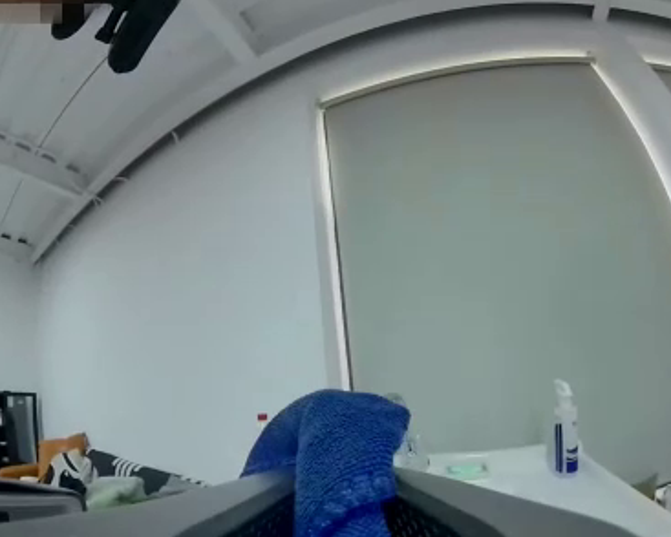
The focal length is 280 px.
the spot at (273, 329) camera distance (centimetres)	104.0
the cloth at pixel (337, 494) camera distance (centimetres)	6.0
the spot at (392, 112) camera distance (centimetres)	133.9
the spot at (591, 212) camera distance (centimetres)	86.5
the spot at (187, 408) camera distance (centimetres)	110.1
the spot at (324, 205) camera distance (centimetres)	122.5
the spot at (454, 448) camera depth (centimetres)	79.8
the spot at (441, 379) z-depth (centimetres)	89.5
